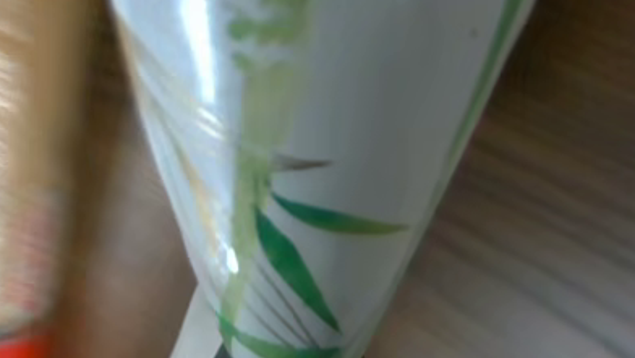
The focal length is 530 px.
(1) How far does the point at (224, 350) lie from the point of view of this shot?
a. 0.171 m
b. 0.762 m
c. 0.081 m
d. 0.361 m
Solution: c. 0.081 m
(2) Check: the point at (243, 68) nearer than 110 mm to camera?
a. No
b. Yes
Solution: b. Yes
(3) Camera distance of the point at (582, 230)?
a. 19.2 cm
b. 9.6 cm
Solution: b. 9.6 cm
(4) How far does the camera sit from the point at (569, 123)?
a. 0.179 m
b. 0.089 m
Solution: b. 0.089 m
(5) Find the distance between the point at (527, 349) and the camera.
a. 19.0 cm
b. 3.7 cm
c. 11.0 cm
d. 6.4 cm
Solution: c. 11.0 cm
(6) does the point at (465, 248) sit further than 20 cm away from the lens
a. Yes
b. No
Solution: b. No
